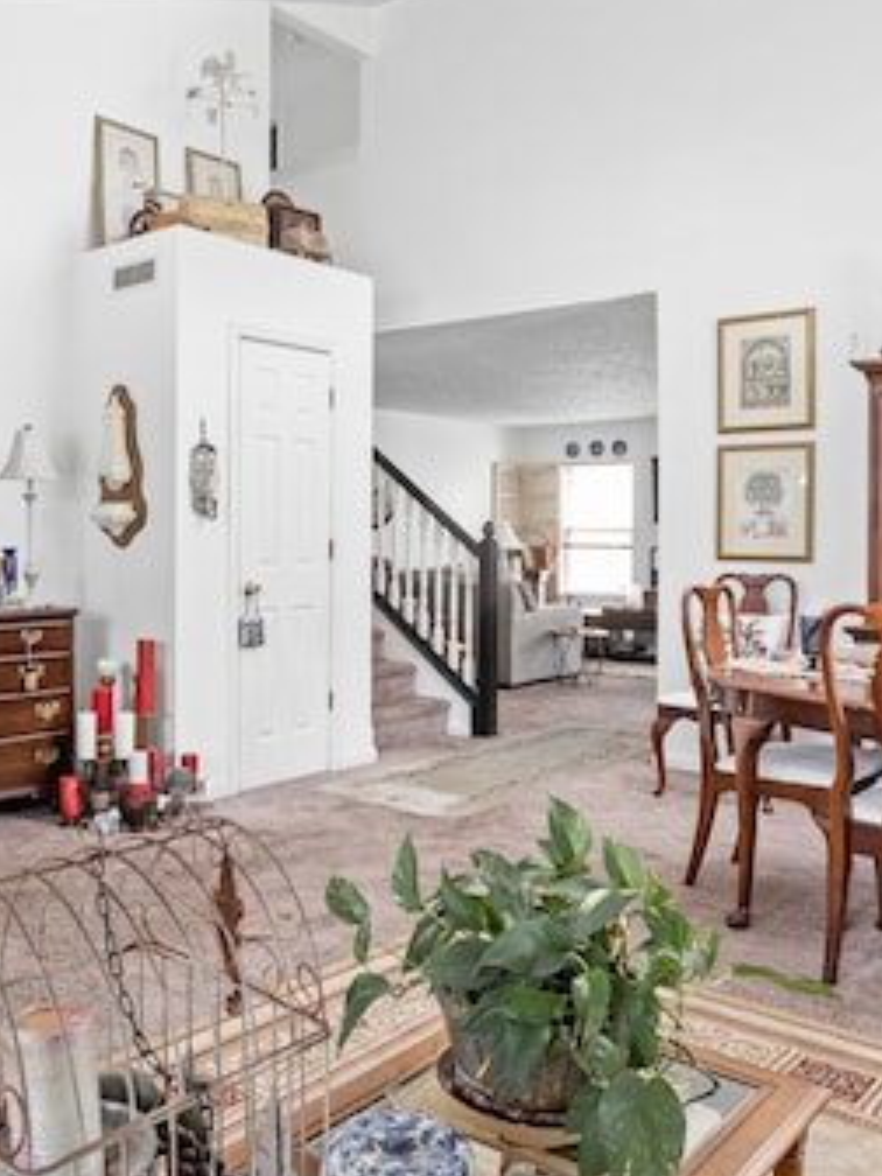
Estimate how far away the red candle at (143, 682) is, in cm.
452.7
